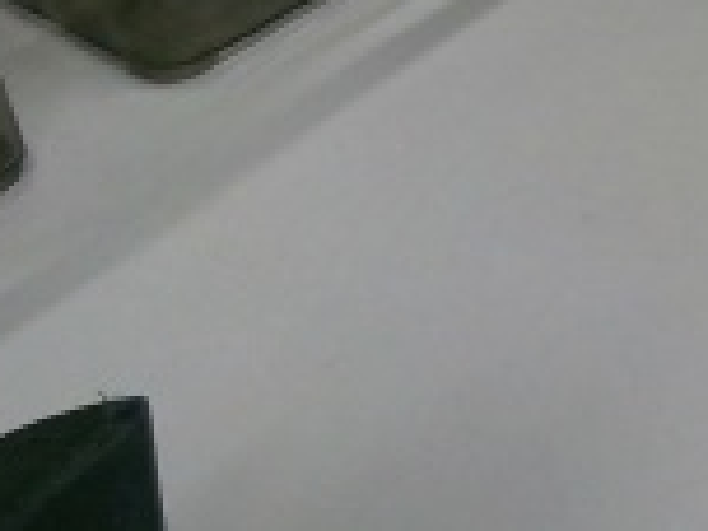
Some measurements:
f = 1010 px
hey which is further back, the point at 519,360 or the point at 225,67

the point at 225,67

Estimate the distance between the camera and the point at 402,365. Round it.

around 17 cm

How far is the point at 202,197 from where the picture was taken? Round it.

around 20 cm

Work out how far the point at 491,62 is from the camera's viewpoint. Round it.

around 23 cm

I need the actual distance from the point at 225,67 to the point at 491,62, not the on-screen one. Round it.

around 6 cm

